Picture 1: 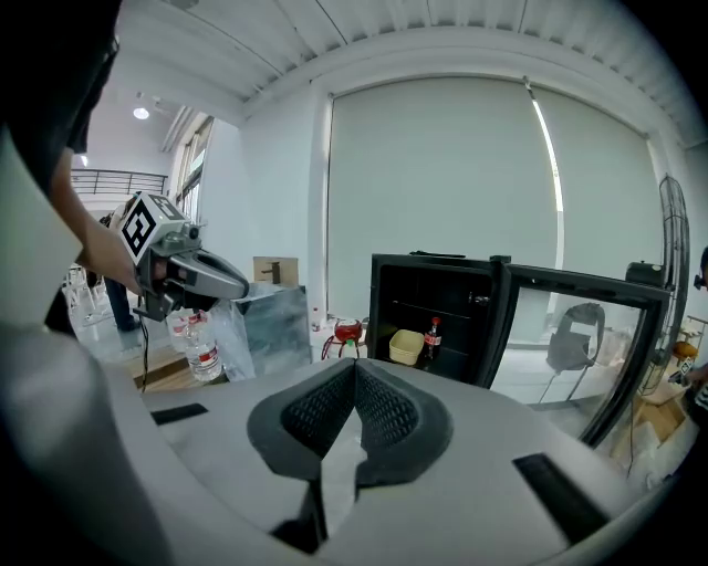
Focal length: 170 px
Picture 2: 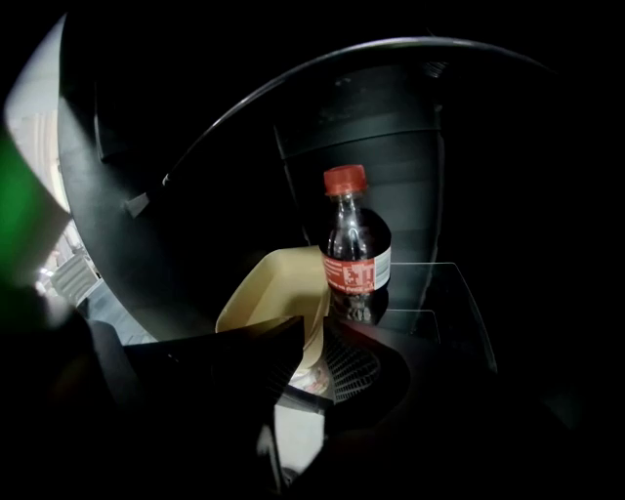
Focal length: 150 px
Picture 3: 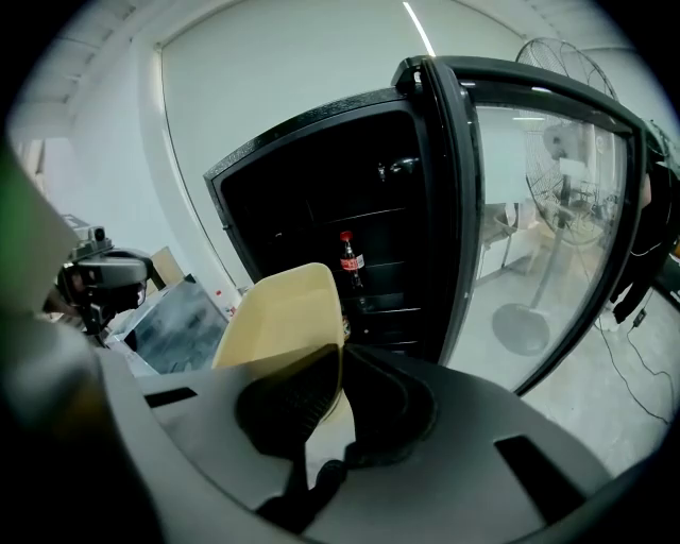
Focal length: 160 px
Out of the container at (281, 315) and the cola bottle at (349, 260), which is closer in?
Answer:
The container
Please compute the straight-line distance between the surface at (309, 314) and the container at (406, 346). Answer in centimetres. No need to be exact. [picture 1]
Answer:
89 centimetres
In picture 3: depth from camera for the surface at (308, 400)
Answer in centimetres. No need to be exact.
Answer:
7 centimetres
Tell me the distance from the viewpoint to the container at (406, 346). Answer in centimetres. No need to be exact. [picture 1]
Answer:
68 centimetres
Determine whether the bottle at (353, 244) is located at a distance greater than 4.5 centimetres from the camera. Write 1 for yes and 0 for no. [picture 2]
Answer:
1
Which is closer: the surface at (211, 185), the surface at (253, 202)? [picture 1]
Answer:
The surface at (253, 202)
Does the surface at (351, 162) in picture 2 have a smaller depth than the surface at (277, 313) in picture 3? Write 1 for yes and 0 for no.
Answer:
0
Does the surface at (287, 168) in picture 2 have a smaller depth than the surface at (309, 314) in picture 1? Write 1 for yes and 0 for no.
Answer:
1
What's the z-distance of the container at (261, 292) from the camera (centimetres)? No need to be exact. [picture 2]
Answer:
21 centimetres
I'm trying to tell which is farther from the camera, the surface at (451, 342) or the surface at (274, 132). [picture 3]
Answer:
The surface at (451, 342)
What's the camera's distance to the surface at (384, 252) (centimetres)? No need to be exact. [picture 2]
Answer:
10 centimetres
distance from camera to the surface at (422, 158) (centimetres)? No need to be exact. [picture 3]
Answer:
17 centimetres
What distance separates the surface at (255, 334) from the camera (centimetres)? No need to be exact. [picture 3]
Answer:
17 centimetres
